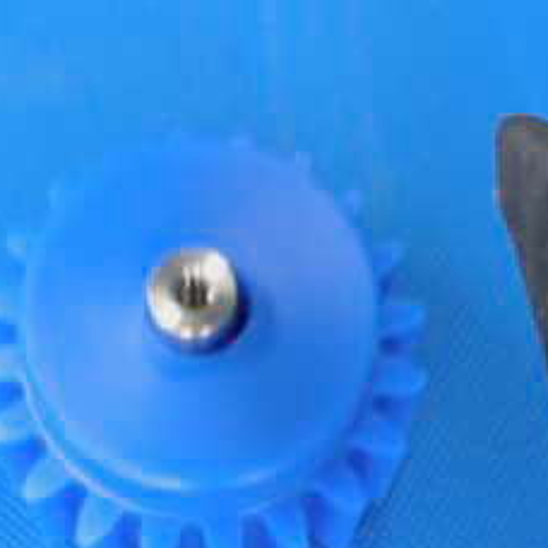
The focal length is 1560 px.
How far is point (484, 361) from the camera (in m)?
0.25
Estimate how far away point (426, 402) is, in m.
0.25
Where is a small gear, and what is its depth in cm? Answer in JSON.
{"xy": [200, 402], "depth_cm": 20.2}
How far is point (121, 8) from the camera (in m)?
0.28
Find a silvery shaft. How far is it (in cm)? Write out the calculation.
Pixel: (191, 299)
Edges: (186, 252), (205, 348)
Apparent span = sqrt((205 - 186)^2 + (348 - 252)^2) = 98 px
True span: about 1.3 cm
Depth = focal length * true span / apparent span = 1560 * 1.3 / 98 = 20.7 cm
